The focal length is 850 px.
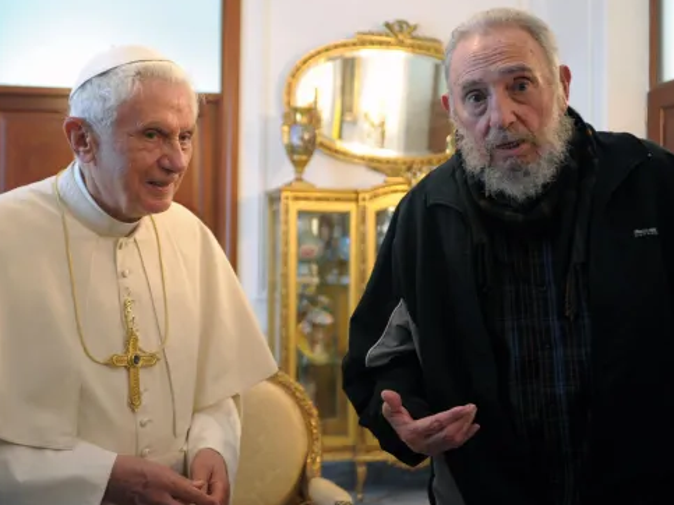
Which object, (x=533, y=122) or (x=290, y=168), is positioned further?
(x=290, y=168)

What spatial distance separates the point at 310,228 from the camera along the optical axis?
5.18m

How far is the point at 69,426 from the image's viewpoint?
1.65 meters

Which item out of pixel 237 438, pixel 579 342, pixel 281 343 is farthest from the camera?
pixel 281 343

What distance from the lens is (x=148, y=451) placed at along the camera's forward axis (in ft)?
5.69

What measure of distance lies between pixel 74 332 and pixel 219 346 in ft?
1.11

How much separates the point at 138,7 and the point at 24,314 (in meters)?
4.24

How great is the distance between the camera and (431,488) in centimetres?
164

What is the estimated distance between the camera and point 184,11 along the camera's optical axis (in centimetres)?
559

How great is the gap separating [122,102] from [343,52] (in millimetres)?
4070

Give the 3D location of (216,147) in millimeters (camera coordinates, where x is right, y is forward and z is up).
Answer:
(-780, 5545, 684)

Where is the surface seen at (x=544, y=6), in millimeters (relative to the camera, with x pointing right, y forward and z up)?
(1414, 5819, 1674)

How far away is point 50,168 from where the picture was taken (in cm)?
540

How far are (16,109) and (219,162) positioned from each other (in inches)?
51.3

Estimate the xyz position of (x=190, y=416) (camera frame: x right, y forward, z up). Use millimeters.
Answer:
(-317, 1833, -355)

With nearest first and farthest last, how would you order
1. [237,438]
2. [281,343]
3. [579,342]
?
[579,342], [237,438], [281,343]

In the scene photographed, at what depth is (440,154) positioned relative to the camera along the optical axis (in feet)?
18.9

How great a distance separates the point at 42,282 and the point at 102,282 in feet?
0.41

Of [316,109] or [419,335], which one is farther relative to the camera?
[316,109]

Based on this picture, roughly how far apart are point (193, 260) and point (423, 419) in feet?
2.51

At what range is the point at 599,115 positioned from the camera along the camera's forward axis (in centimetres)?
534

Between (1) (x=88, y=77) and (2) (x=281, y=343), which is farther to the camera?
(2) (x=281, y=343)

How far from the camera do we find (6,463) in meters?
1.57
